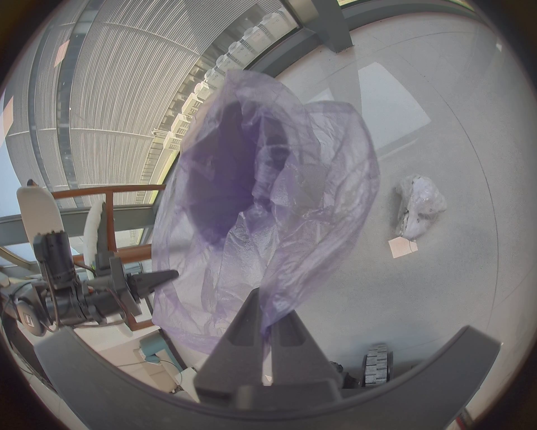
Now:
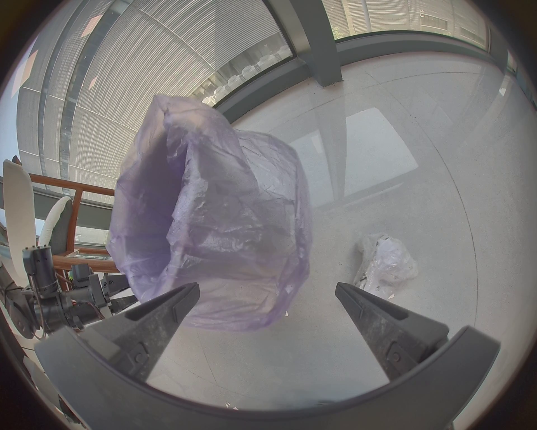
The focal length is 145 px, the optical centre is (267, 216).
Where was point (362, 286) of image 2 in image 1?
[406, 219]
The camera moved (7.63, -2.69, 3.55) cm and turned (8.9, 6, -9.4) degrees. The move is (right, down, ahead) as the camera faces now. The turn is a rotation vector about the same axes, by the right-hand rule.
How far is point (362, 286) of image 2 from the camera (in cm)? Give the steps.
Same point in image 1: (406, 219)
Lens distortion: too large to triangulate
Depth by eye ≈ 17.9 cm
